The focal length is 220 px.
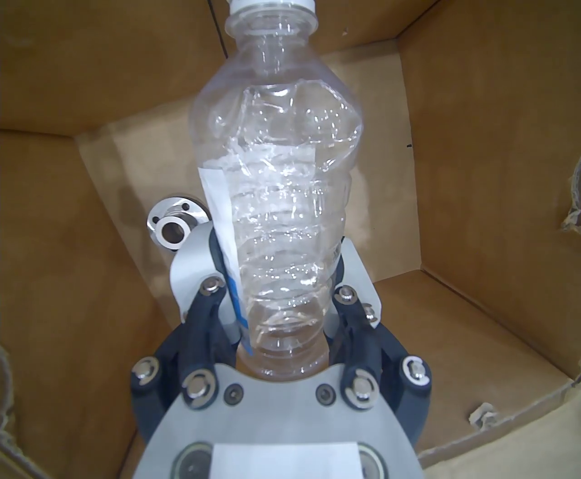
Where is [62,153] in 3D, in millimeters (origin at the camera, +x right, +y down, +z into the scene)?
(-179, -72, 163)

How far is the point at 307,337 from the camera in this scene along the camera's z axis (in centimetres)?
10.1

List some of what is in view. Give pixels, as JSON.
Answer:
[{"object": "clear plastic bottle", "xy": [277, 158]}]

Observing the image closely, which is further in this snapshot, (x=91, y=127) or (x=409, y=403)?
(x=91, y=127)

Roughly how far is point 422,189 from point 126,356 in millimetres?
308

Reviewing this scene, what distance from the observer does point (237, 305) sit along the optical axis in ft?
0.317

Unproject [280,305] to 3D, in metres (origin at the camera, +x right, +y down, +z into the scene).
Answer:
(-0.001, 0.027, 0.091)

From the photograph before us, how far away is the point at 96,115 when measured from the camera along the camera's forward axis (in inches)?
6.17

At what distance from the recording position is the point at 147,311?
217 millimetres

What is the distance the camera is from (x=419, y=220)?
0.225m

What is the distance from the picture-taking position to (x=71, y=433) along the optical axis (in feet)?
0.379

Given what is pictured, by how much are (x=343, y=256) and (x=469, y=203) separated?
0.405 feet

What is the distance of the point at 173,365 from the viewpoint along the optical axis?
7.0 centimetres

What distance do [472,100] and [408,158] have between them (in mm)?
78

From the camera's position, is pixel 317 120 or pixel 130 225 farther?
pixel 130 225

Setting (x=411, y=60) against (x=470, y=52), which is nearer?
(x=470, y=52)

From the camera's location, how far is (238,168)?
7.1 cm

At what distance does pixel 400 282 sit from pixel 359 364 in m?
0.202
